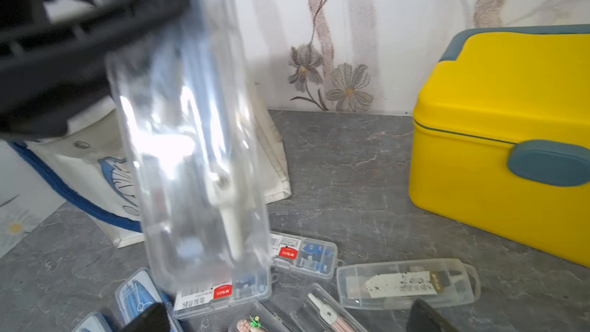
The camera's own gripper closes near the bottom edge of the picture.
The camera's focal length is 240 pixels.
the yellow box seen at (520,102) camera distance (mm)	190
sideways alignment to the yellow box seen at (520,102) (mm)	right by 185
